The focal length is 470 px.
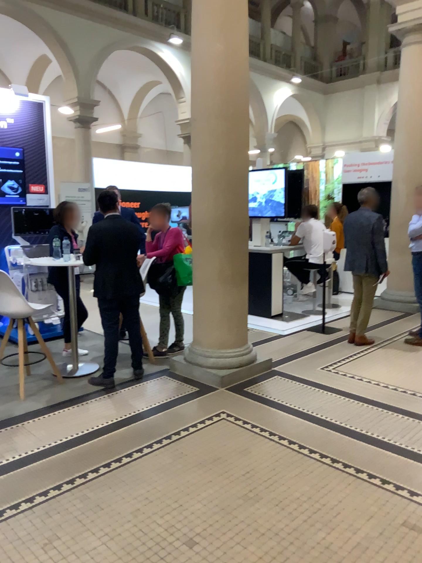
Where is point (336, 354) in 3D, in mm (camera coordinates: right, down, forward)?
(1313, 783, 4910)

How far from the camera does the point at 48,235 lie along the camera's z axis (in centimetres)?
472

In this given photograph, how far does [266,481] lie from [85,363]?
99.2 inches

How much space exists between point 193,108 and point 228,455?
9.31ft

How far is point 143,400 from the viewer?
377cm

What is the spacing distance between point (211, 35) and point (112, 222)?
5.77ft

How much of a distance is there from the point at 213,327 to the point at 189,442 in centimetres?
133

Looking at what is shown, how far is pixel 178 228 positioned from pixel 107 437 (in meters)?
2.38

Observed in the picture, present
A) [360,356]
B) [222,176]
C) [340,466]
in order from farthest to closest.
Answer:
1. [360,356]
2. [222,176]
3. [340,466]

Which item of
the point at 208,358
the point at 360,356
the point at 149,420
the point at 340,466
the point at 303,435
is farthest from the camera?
the point at 360,356

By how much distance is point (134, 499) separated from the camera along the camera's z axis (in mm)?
2488

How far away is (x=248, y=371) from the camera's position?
4375mm

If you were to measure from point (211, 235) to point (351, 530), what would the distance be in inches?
100

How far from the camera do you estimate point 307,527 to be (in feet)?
7.41

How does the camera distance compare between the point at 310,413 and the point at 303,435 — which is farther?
the point at 310,413

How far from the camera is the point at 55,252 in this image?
15.0 ft

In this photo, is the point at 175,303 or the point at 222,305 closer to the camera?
the point at 222,305

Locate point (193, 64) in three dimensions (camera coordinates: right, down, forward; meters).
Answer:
(-0.16, -1.85, 3.98)

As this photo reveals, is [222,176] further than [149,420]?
Yes

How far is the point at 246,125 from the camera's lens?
407cm

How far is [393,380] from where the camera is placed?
13.7 ft

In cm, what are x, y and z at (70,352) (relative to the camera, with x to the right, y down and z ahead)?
(-148, 75, 485)

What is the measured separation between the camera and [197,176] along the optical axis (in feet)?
13.5
